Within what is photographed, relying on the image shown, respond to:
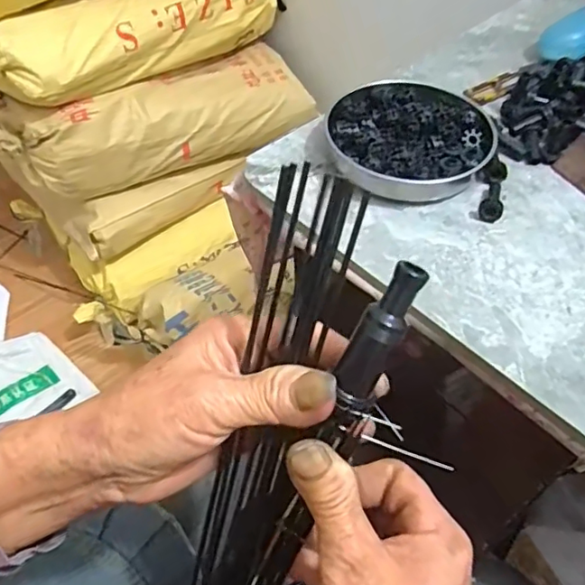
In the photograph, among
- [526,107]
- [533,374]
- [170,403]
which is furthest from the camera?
[526,107]

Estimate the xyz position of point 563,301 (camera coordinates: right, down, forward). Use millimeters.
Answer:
(189, 6, 395)

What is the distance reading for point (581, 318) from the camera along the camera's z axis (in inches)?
15.21

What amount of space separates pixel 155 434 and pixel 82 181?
0.976 metres

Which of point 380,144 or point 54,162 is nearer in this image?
point 380,144

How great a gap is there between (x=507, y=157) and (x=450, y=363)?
0.602 metres

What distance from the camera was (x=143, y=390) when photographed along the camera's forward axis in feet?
0.779

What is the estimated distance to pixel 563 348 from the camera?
371 mm

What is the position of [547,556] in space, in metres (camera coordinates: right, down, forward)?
(0.452, 0.468, 1.003)

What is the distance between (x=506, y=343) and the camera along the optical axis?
1.225 feet

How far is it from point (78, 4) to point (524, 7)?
0.735 meters

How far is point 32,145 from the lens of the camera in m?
1.033

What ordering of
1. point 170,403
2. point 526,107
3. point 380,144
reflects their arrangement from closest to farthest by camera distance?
point 170,403 → point 380,144 → point 526,107

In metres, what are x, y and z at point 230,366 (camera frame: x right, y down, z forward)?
(-0.027, 0.033, 0.249)

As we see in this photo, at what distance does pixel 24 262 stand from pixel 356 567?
154.6cm

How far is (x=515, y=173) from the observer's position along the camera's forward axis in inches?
18.85

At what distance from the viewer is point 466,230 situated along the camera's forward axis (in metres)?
0.441

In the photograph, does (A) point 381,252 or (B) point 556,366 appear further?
(A) point 381,252

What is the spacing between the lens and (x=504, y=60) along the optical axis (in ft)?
1.977

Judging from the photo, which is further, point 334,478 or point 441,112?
point 441,112

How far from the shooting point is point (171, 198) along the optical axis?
1.221m

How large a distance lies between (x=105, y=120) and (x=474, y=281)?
85.1cm

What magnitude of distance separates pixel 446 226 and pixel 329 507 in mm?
276
